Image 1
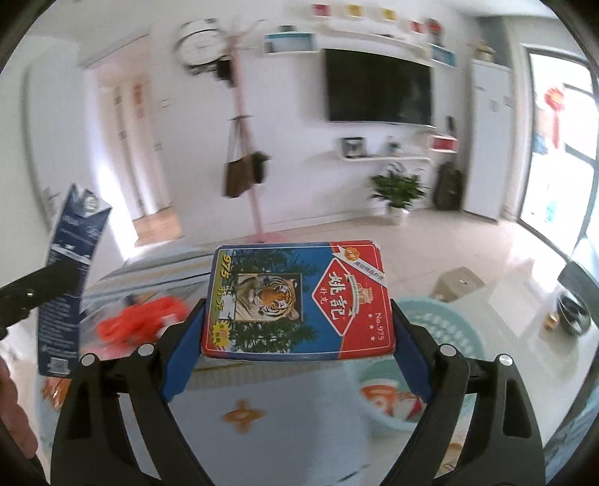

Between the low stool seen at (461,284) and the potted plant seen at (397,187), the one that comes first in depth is the low stool.
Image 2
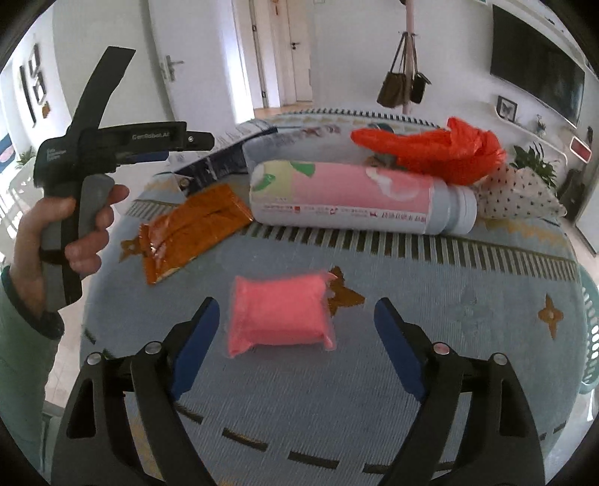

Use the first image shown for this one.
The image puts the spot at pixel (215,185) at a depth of 1.70 m.
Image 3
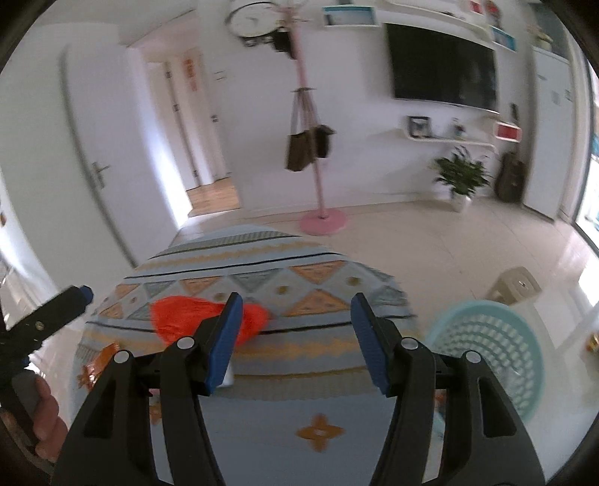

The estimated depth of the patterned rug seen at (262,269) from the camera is 0.36 m.
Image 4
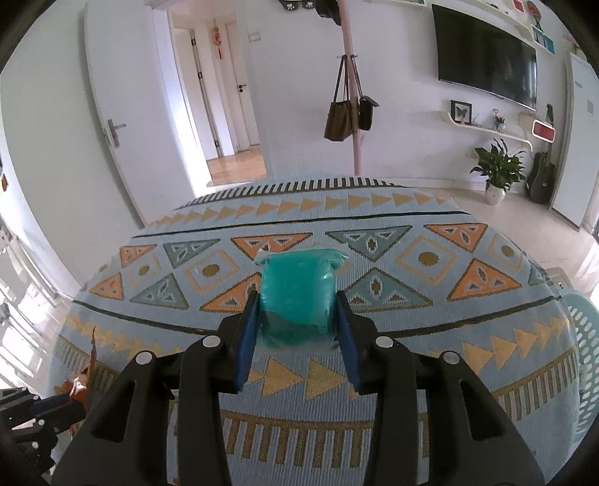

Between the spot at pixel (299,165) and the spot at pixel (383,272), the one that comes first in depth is the spot at pixel (383,272).
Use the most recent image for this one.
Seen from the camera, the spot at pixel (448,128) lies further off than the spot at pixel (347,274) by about 1.09 m.
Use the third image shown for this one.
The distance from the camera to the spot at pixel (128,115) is 1.31 m.
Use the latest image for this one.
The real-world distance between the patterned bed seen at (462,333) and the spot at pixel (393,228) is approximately 0.12 m.
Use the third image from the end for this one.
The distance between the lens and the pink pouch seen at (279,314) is 0.12 m.
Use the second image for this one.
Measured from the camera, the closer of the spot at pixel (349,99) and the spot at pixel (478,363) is the spot at pixel (478,363).
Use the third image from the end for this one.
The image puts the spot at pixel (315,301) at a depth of 0.12 m.
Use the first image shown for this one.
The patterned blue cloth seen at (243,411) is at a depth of 0.18 m.
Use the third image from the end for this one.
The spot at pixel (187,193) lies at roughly 0.23 m from the camera.
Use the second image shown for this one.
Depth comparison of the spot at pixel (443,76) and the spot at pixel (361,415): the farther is the spot at pixel (443,76).
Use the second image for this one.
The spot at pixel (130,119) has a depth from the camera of 0.89 m.
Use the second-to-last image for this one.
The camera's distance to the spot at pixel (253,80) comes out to 1.31 m.
